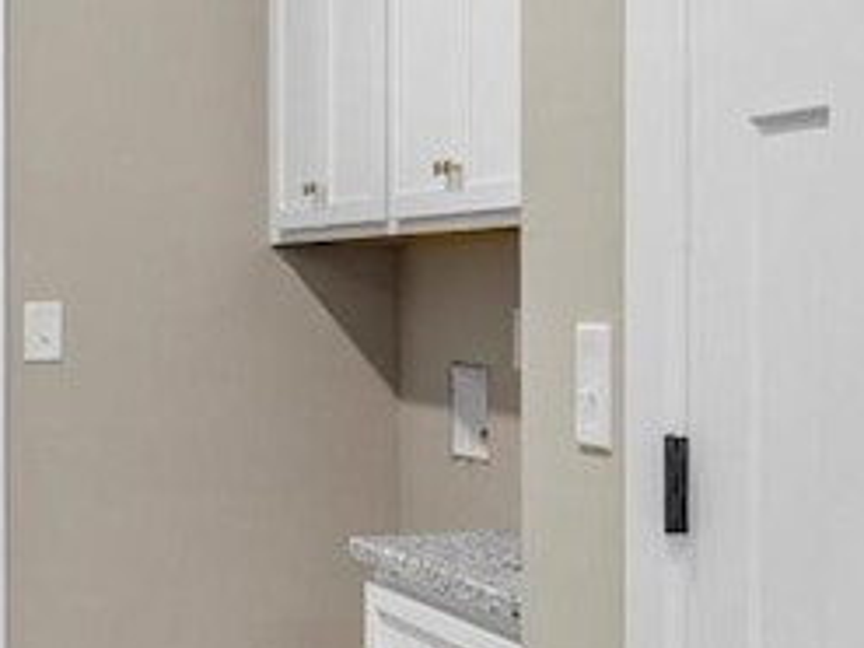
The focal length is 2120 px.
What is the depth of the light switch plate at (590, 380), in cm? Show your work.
Edges: (594, 322), (593, 453)
Real size ≈ 12.9 cm
Size in pixels = sqrt((594 - 593)^2 + (453 - 322)^2) = 131 px
Depth = focal length * real size / size in pixels = 2120 * 12.9 / 131 = 208.8 cm
